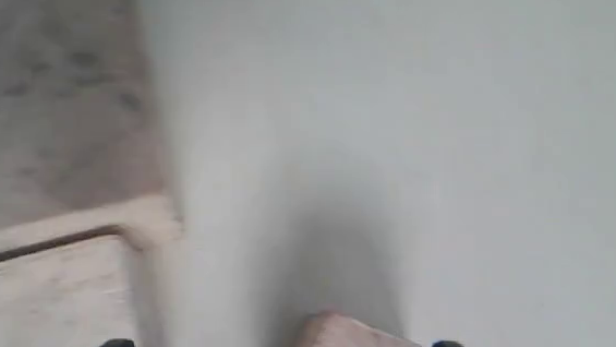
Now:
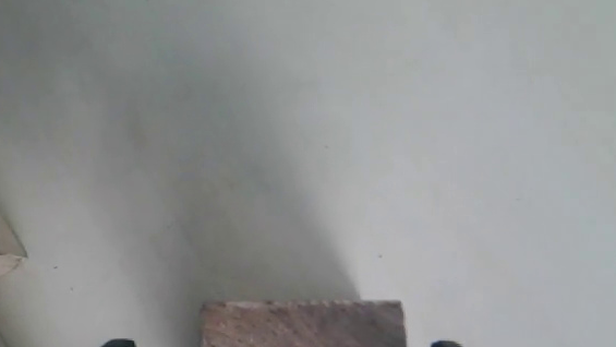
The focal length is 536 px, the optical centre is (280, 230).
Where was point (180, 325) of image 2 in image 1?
[276, 319]
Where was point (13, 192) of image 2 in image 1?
[188, 188]
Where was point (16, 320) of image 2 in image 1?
[164, 278]
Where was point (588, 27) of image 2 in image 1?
out of view
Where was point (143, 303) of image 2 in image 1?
[254, 295]
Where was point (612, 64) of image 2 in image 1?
out of view
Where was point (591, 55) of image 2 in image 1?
out of view
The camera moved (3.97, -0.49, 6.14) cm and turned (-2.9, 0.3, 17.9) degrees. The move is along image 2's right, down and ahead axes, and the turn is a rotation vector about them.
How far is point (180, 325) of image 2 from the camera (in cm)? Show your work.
In image 1: (276, 319)
Lens distortion: small
Without the rotation = (276, 319) rotated by (2.9, -0.3, -17.9) degrees = (296, 289)
Disparity in x = 296 - 180 = 116 px
Pixels from centre = 296 - 280 = 16 px
Depth = (focal length * move right - pixels from centre * move ahead) / disparity = (536 * 3.97 - 16 * 6.14) / 116 = (2127.92 - 98.24) / 116 = 2029.68 / 116 = 17.5 cm
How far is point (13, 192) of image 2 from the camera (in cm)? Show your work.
In image 1: (188, 188)
Lens distortion: small
Without the rotation = (188, 188) rotated by (2.9, -0.3, -17.9) degrees = (172, 192)
Disparity in x = 172 - 13 = 159 px
Pixels from centre = 172 - 280 = -108 px
Depth = (focal length * move right - pixels from centre * move ahead) / disparity = (536 * 3.97 - (-108) * 6.14) / 159 = (2127.92 - (-663.12)) / 159 = 2791.04 / 159 = 17.6 cm
